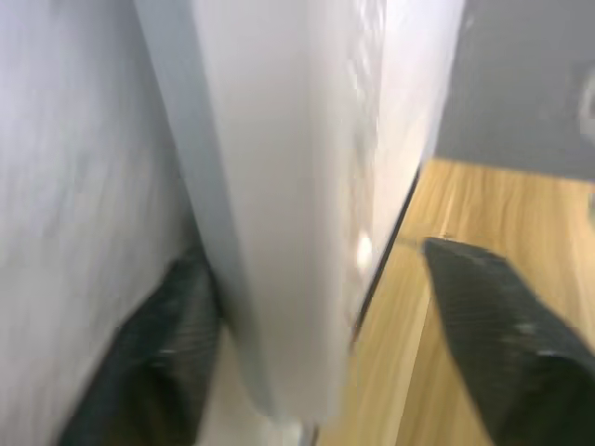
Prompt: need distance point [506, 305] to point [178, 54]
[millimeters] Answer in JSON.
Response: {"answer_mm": 74}

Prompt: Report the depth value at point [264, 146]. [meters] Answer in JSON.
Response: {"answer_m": 0.064}

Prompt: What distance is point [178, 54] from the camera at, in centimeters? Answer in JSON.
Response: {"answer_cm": 6.0}

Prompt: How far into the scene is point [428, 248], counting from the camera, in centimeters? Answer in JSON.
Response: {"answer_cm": 9.6}

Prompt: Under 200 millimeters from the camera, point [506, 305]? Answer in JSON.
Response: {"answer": true}

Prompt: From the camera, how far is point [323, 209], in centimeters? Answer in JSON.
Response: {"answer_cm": 7.2}

